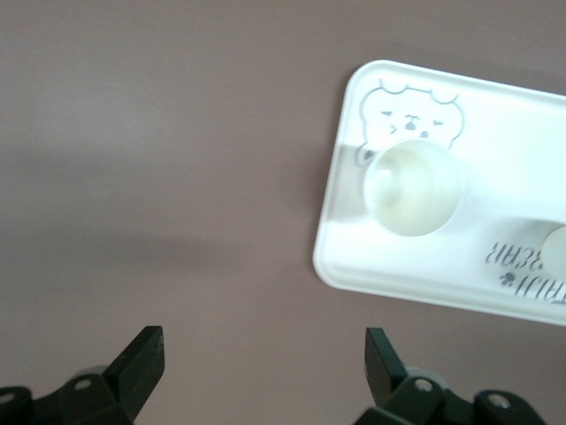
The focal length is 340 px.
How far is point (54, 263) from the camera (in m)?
0.348
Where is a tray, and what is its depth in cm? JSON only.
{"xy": [513, 169], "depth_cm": 33.8}
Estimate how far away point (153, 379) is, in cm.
14.1
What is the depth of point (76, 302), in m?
0.355
